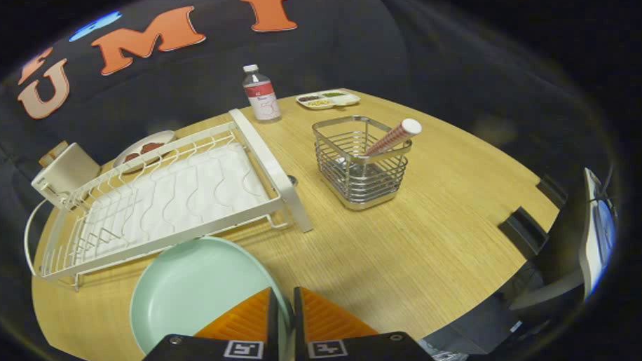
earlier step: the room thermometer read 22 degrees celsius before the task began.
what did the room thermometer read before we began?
it read 22 degrees celsius.
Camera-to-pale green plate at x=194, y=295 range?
16.4 cm
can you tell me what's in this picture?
a gripper reaches over a wooden table with a white dish rack, a pale green plate, a metal wire basket, a bottle and a few other items, with big letters on the dark wall behind.
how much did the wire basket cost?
i can't tell what the basket cost from a photo.
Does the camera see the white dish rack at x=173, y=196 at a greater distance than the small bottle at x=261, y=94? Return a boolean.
False
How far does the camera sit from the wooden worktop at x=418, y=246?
22.1 cm
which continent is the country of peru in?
peru is in south america.
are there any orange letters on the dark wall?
yes, there are
